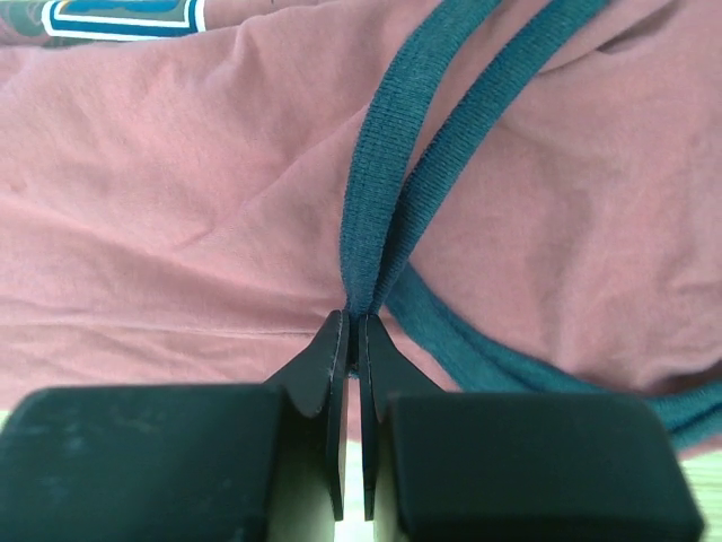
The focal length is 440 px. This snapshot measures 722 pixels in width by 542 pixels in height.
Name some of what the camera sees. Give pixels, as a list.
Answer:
- blue-and-white printed label (119, 15)

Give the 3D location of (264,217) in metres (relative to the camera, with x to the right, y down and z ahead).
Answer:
(-0.038, -0.020, 0.170)

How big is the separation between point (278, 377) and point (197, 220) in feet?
0.356

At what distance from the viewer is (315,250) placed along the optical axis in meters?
0.171

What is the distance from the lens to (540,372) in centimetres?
16.9

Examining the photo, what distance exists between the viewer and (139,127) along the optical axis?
169 mm

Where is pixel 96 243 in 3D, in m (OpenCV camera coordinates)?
(-0.116, -0.012, 0.191)

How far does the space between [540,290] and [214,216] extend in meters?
0.130

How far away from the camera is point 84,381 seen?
0.718 feet

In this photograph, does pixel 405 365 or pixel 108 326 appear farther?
pixel 108 326

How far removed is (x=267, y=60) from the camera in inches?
6.09

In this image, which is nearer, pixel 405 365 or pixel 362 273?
pixel 405 365

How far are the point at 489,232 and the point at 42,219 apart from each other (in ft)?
0.622

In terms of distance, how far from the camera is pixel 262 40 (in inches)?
6.01

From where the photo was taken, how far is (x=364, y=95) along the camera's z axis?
15.5cm

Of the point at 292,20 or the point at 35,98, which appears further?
the point at 35,98

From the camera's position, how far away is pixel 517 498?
2.9cm

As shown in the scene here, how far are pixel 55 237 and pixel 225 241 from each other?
0.271 feet
